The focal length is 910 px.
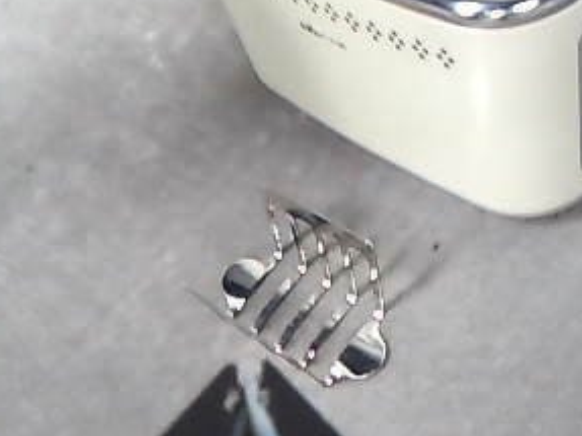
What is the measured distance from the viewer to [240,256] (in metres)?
0.558

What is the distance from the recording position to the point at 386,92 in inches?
18.59

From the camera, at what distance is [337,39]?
1.516 ft

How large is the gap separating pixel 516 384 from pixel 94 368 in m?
0.243

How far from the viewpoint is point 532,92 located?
412 mm

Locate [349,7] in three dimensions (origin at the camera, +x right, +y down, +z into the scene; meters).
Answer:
(0.028, -0.099, 0.431)

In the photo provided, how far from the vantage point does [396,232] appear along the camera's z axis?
53.9cm

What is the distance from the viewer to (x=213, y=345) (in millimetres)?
532

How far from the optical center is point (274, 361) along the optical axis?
51.7cm

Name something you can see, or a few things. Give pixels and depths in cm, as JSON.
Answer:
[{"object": "rack", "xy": [309, 295], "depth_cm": 53.3}]

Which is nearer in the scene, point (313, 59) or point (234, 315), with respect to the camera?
point (313, 59)

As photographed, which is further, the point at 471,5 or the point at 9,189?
the point at 9,189

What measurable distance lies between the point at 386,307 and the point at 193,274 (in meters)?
0.122

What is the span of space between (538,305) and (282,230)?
15.6 cm

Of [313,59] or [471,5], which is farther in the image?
[313,59]

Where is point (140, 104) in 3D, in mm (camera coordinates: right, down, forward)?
(-107, -81, 644)

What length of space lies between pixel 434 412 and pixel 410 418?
0.042 feet

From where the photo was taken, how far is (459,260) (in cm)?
52.0
